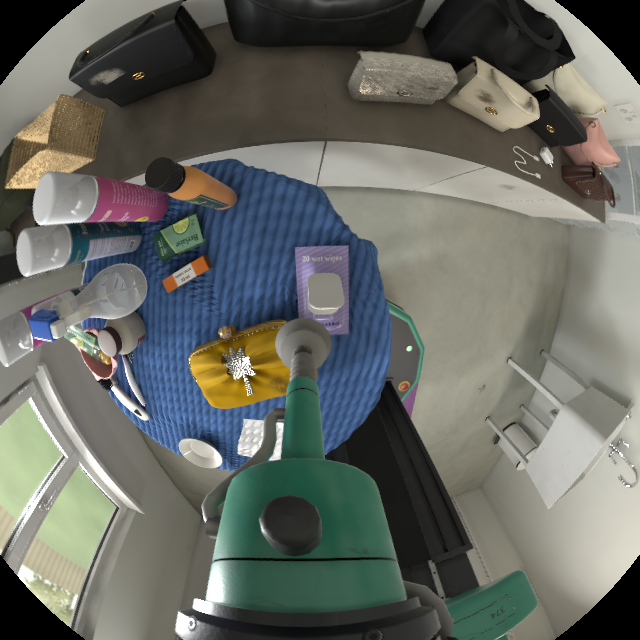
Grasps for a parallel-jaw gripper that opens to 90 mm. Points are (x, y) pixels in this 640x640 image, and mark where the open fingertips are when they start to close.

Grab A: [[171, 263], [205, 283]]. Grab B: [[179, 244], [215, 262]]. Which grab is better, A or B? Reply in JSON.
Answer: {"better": "A", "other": "blocked"}

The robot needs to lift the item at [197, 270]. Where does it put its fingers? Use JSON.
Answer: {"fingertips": [[182, 260], [194, 286]]}

